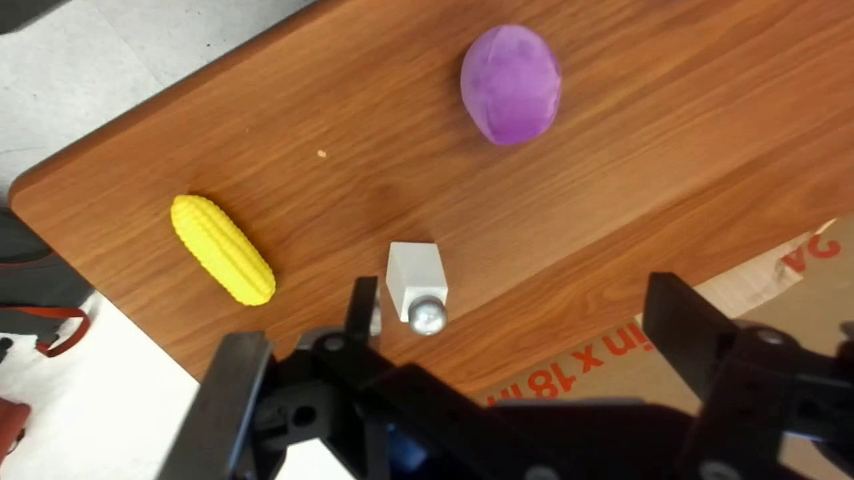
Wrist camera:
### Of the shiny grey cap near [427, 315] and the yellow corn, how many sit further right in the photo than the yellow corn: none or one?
One.

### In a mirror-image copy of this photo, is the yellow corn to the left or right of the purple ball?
Right.

